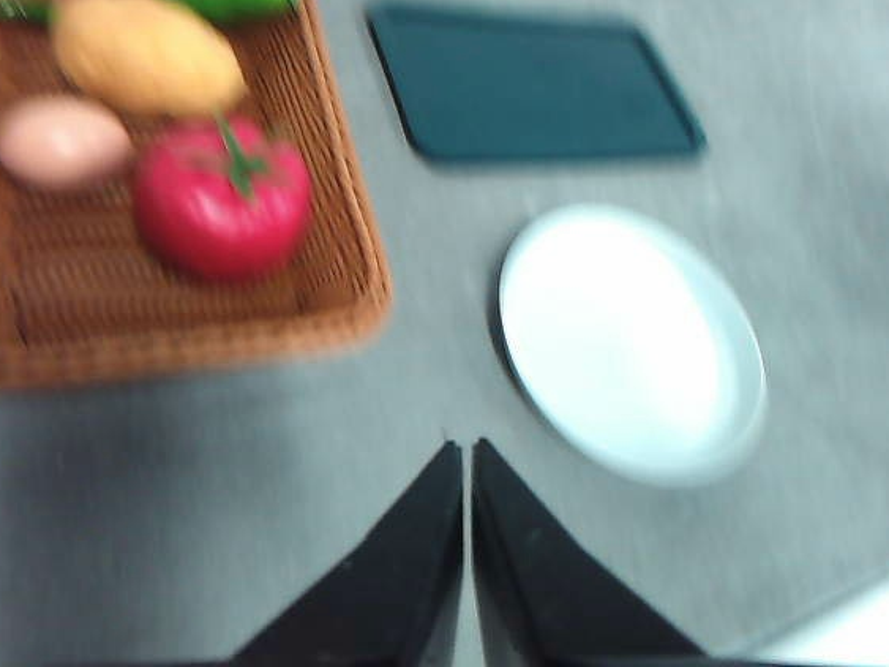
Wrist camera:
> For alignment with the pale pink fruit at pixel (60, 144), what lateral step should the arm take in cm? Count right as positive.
-19.7
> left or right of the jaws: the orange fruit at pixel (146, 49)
left
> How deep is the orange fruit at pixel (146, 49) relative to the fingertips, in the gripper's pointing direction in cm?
28.1
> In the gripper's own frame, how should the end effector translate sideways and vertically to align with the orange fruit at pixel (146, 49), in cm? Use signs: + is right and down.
[-16.5, -5.6]
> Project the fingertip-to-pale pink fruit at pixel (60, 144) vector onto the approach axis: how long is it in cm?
24.3
